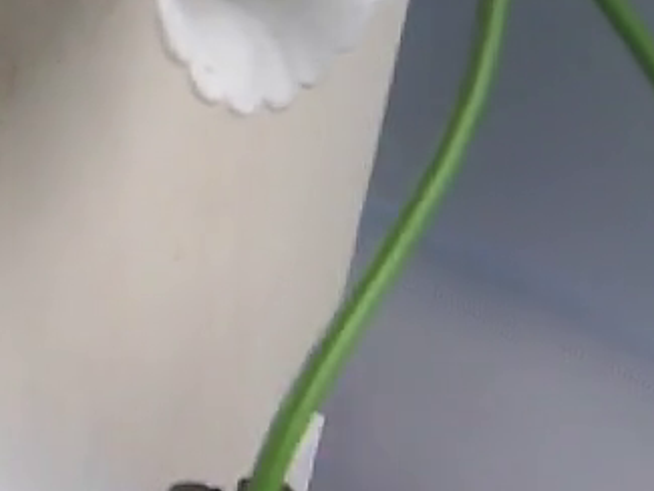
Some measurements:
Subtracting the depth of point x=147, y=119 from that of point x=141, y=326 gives 68 mm.
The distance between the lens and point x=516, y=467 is 1239 mm.
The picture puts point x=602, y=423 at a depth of 1134 mm.
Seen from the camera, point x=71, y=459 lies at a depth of 370 mm.
